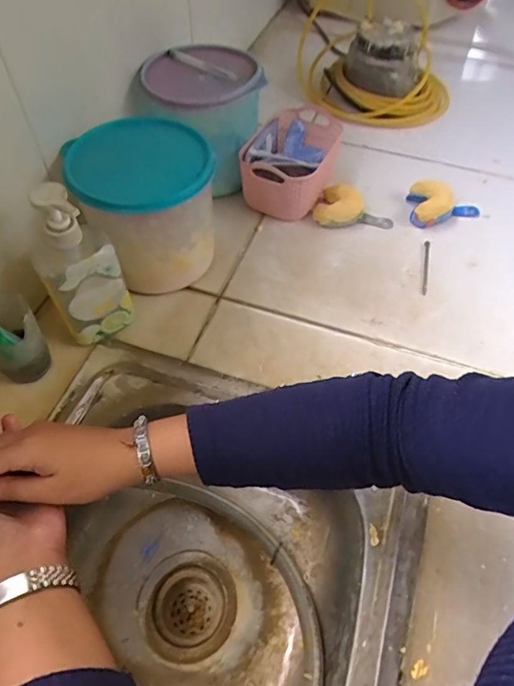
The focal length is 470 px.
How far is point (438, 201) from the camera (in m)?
0.68
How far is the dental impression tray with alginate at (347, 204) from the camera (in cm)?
67.8
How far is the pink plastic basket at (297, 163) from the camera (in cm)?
71.6
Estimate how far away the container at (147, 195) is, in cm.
58.5
